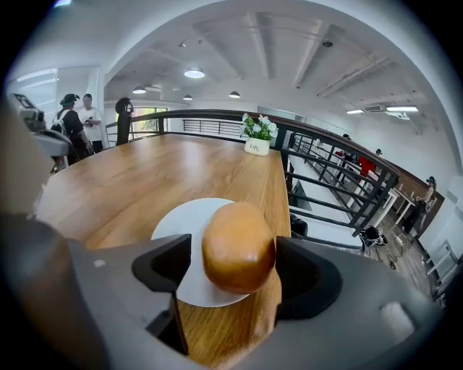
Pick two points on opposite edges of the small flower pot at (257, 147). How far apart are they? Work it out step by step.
Physical size: about 11.2 cm
Edge pixels: (245, 145), (268, 148)
Size in pixels = sqrt((268 - 245)^2 + (148 - 145)^2) = 23 px
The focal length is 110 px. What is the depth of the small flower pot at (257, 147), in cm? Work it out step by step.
Depth = focal length * physical size / size in pixels = 110 * 11.2 / 23 = 53.6 cm
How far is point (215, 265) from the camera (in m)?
0.065
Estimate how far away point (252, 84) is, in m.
4.374
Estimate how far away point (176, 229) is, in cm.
13.3
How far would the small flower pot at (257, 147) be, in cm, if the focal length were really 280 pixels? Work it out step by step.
Depth = focal length * physical size / size in pixels = 280 * 11.2 / 23 = 136.3 cm
